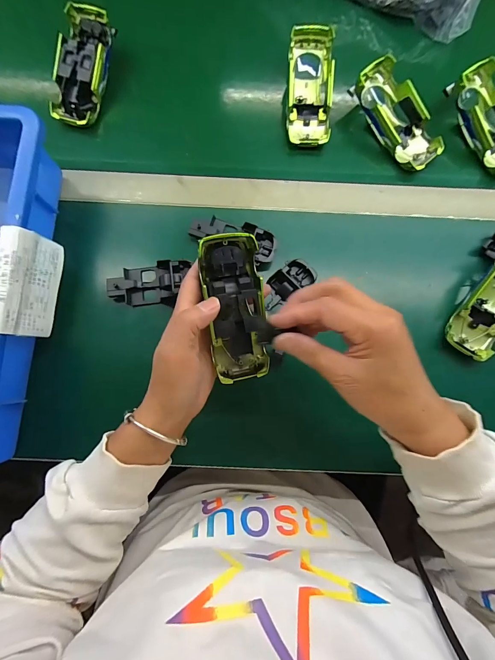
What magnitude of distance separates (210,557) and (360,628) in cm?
10.9

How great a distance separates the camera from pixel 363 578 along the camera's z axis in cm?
22.1

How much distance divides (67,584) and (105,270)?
311 mm

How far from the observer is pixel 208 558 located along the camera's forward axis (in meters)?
0.233

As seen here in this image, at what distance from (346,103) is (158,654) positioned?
1.880 ft

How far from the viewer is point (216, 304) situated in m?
0.245

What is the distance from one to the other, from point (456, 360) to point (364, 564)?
0.794 ft

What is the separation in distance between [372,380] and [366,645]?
150 mm

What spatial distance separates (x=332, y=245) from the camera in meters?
0.372

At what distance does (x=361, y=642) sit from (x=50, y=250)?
40.3 cm

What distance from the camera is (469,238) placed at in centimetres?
38.2

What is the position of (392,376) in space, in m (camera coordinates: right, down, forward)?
(0.099, 0.032, 0.210)

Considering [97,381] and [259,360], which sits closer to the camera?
[259,360]

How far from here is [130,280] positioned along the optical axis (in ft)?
1.133

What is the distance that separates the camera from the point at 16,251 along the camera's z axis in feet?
0.936

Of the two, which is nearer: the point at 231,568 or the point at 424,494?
the point at 231,568

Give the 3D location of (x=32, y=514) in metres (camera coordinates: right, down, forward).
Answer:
(-0.183, 0.157, 0.260)

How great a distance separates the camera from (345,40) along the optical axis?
1.619ft

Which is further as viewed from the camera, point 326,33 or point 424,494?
point 326,33

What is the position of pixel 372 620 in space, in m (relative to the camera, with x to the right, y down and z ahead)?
(0.076, 0.178, 0.187)

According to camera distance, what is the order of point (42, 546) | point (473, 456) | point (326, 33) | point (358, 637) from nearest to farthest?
point (358, 637)
point (473, 456)
point (42, 546)
point (326, 33)

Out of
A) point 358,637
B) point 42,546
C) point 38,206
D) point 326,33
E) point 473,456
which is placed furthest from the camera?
point 326,33

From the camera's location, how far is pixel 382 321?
0.210 meters
